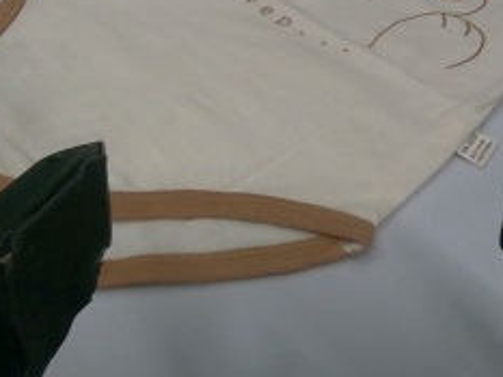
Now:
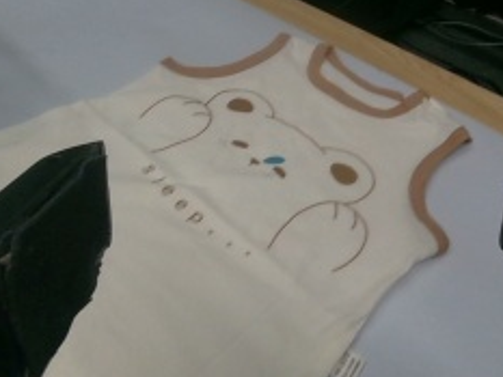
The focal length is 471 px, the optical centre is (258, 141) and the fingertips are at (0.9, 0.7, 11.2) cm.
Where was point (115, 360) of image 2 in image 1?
[202, 127]
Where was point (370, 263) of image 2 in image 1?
[491, 62]
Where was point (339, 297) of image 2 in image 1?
[459, 87]
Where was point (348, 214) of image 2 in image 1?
[459, 23]
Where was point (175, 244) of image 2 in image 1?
[263, 41]
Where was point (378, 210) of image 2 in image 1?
[494, 20]
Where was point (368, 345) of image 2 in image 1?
[498, 131]
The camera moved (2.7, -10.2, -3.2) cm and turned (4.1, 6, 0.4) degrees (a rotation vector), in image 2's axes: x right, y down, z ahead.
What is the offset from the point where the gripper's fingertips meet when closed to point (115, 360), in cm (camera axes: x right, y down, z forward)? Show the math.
Same point in image 1: (202, 127)
Lens distortion: small
With the camera's turn undone = (202, 127) rotated by (-4.1, -6, -0.4) degrees = (151, 161)
Shift in y = 161 - 360 = -199 px
Pixels from centre = 161 - 141 = 20 px
Depth = (focal length * move down - pixels from centre * move ahead) / shift = (471 * (-10.2) - 20 * (-3.2)) / (-199) = (-4804.2 - (-64)) / (-199) = -4740.2 / (-199) = 23.8 cm
Right of the camera: about -7.3 cm
Down from the camera: about 11.2 cm
From the fingertips = (right, down, depth) - fingertips = (-7.3, 11.2, 23.8) - (0.9, 0.7, 11.2) = (-8.2, 10.5, 12.6) cm
Would closing now pinch that exact spot? no
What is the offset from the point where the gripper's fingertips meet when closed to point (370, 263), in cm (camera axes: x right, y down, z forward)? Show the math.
Same point in image 1: (491, 62)
Lens distortion: small
With the camera's turn undone = (491, 62) rotated by (-4.1, -6, -0.4) degrees = (430, 98)
Shift in y = 98 - 263 = -165 px
Pixels from centre = 98 - 141 = -43 px
Depth = (focal length * move down - pixels from centre * move ahead) / shift = (471 * (-10.2) - (-43) * (-3.2)) / (-165) = (-4804.2 - 137.6) / (-165) = -4941.8 / (-165) = 30.0 cm
Right of the camera = (x - centre x) * depth / focal length = (370 - 258) * 30.0 / 471 = 7.1 cm
Down from the camera = (y - centre y) * depth / focal length = (263 - 141) * 30.0 / 471 = 7.8 cm
From the fingertips = (right, down, depth) - fingertips = (7.1, 7.8, 30.0) - (0.9, 0.7, 11.2) = (6.2, 7.1, 18.8) cm
Would closing now pinch that exact spot? no
